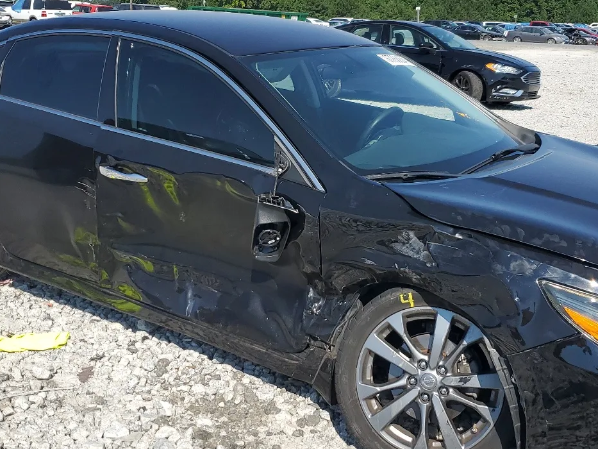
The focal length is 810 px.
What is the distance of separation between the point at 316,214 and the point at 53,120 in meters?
1.64

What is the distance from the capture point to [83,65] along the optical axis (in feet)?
13.5

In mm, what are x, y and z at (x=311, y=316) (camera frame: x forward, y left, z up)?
(3229, -49, -364)

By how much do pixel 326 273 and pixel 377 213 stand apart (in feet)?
1.03

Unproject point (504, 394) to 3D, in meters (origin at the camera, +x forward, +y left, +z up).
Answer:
(2.82, -0.72, -0.59)

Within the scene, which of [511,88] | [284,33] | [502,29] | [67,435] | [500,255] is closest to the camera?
[500,255]

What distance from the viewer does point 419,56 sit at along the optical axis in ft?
48.1

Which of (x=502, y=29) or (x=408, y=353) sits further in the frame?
(x=502, y=29)

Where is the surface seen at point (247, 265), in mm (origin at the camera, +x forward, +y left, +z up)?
(3392, 214, -169)

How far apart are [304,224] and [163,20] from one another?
4.95ft

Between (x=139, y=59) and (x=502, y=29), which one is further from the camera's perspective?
(x=502, y=29)

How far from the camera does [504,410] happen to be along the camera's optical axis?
287 centimetres

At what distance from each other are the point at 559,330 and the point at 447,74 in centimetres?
1233

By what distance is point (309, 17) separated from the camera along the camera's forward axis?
4850cm

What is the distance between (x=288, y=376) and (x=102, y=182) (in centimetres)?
125

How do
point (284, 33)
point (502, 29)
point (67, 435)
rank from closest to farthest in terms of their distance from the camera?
point (67, 435) → point (284, 33) → point (502, 29)

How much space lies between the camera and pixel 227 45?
147 inches

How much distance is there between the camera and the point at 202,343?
161 inches

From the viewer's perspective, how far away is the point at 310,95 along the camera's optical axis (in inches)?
143

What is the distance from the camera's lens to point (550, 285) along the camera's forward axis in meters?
2.71

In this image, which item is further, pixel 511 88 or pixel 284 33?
pixel 511 88

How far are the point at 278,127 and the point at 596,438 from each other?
5.56 ft

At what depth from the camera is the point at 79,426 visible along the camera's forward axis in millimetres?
3460
